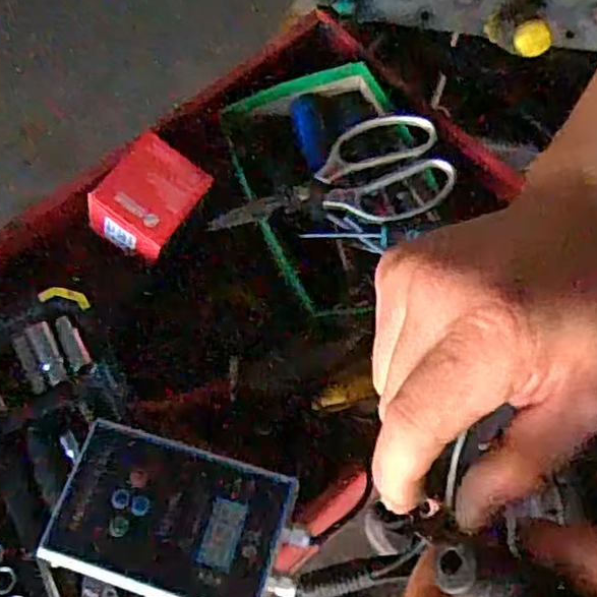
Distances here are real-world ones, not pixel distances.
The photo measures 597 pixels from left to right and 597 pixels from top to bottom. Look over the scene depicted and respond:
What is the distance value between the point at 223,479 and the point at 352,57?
0.417m

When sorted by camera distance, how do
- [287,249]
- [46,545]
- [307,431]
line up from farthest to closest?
[287,249]
[307,431]
[46,545]

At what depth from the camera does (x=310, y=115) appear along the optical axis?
2.057 feet

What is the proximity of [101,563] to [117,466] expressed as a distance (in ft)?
0.199

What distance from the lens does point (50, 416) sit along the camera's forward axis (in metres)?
0.508

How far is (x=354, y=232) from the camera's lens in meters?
0.584

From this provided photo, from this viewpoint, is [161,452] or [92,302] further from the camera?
[92,302]

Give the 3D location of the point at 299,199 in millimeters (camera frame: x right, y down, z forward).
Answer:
(1, -82, 580)

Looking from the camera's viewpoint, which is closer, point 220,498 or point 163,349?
point 220,498

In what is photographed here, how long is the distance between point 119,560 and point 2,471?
0.125 metres

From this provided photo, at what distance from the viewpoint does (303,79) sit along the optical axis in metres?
0.631

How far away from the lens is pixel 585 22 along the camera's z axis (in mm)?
650

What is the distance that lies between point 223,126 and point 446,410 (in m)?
0.443

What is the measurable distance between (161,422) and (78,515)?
0.095 meters

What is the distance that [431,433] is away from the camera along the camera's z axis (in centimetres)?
22.7

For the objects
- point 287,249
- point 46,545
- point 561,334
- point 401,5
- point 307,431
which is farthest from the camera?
point 401,5

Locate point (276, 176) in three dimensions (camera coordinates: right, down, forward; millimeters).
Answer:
(-19, -105, 598)

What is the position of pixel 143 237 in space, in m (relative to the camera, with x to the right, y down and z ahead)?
(-0.125, -0.049, 0.558)

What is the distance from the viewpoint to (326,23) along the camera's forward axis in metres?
0.653

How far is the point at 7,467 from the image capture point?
49.1 cm

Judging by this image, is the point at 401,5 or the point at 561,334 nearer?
the point at 561,334

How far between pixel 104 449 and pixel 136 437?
0.074ft

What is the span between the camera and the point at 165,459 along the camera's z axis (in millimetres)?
457
